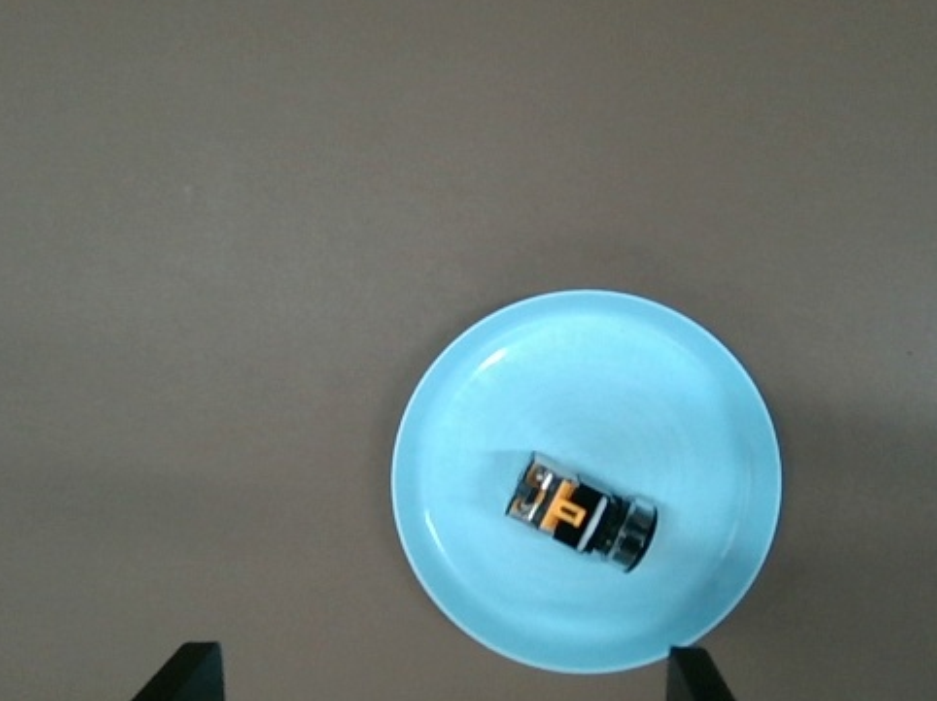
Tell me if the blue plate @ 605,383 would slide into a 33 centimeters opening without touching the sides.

yes

